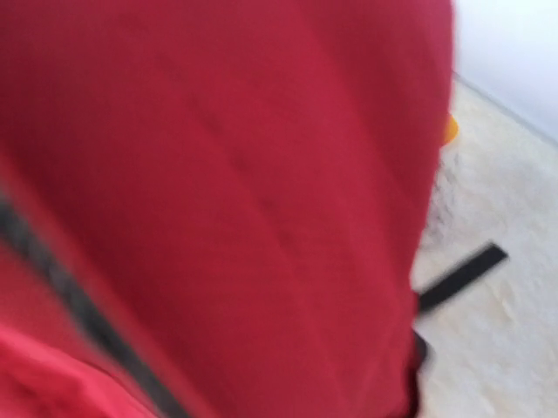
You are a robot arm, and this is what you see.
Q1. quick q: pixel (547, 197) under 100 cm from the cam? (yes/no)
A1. Yes

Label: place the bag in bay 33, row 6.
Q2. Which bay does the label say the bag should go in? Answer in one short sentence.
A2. The label says the bag should go in bay 33.

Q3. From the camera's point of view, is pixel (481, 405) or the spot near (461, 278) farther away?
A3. The spot near (461, 278)

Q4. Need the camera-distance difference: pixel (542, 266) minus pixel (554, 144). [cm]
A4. Approximately -12 cm

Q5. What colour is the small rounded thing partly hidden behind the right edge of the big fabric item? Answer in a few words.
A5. Orange-yellow.

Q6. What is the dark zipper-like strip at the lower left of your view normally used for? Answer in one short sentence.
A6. A zipper is normally used for opening and closing a bag or garment.

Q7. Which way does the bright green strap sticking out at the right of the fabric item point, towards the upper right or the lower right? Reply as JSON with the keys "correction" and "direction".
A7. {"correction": "The strap is black, not bright green.", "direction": "upper right"}

